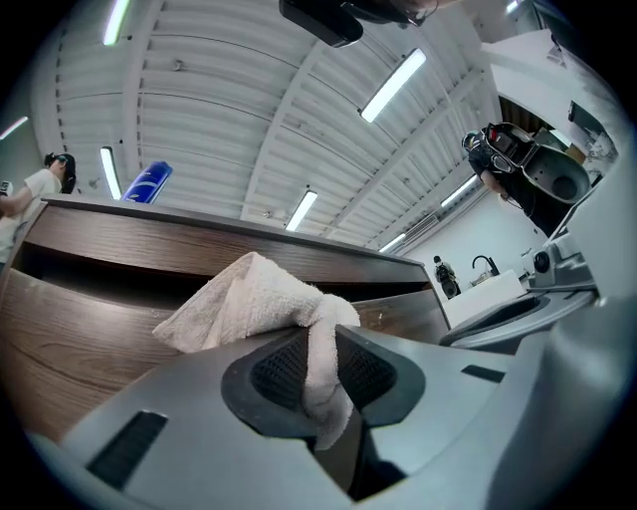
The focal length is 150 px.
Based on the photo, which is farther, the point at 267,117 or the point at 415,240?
the point at 415,240

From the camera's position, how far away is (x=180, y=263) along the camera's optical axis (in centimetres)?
10.4

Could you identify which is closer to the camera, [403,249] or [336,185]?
[336,185]

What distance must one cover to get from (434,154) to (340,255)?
374.7 cm

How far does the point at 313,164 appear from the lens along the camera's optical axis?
2.250 m

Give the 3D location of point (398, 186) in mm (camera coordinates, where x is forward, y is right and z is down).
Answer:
(2968, 1795, -1440)

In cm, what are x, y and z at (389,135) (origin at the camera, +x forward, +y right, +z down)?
(198.2, 118.1, -190.6)

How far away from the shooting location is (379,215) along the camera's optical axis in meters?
3.730

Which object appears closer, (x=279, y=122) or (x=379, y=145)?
(x=279, y=122)

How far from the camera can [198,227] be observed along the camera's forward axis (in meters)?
0.131

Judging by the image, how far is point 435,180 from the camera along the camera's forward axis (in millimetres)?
2941

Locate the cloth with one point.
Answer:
(239, 298)

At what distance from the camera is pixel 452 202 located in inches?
140.46

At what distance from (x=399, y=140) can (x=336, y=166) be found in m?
1.220

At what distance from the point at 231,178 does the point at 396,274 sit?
2682 mm

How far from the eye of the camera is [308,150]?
6.662 ft

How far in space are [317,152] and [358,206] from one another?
56.13 inches

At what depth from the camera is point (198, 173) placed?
1.832 meters
